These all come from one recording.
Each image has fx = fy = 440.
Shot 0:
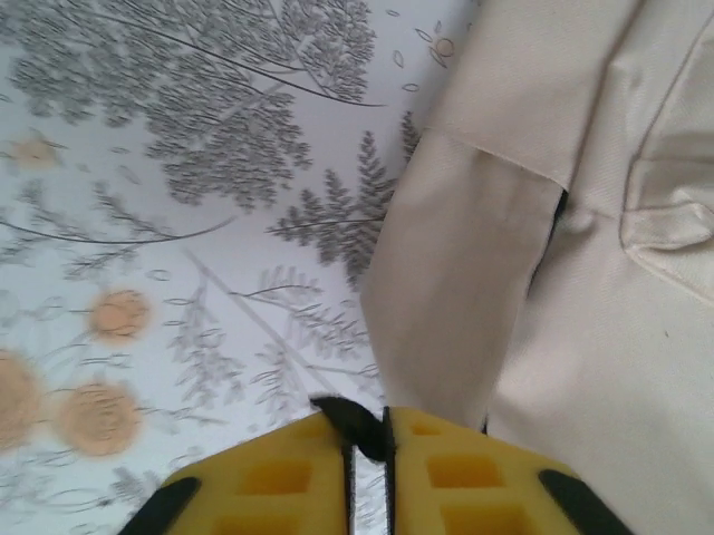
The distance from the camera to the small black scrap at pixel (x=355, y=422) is 7.8 centimetres.
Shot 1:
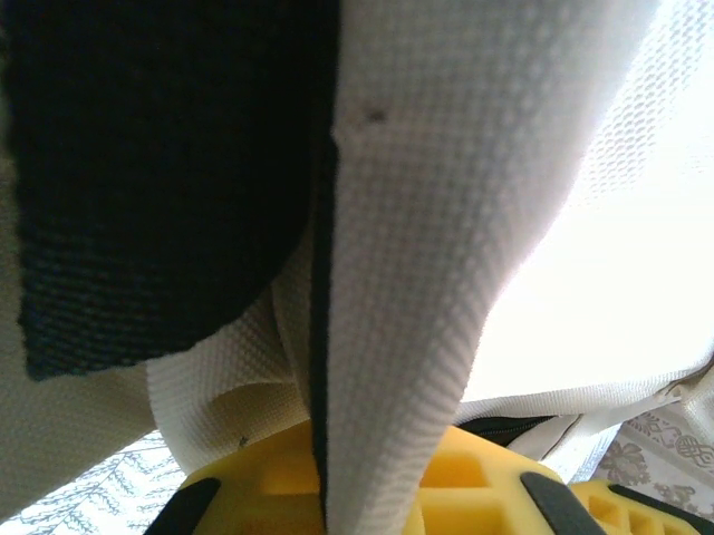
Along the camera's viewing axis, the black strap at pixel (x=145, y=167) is 4.5 centimetres out.
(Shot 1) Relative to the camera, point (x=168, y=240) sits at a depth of 4.9 centimetres.
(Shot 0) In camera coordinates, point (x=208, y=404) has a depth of 16.3 centimetres.
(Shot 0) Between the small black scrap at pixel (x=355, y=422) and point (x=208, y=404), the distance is 10.5 centimetres.
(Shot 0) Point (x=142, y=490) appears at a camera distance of 16.0 centimetres.
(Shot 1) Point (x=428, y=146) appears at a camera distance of 4.4 centimetres.
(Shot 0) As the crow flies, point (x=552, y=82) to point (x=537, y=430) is 12.4 centimetres.
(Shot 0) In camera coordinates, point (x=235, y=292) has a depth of 16.4 centimetres.
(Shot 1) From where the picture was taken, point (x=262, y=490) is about 6.1 centimetres away.
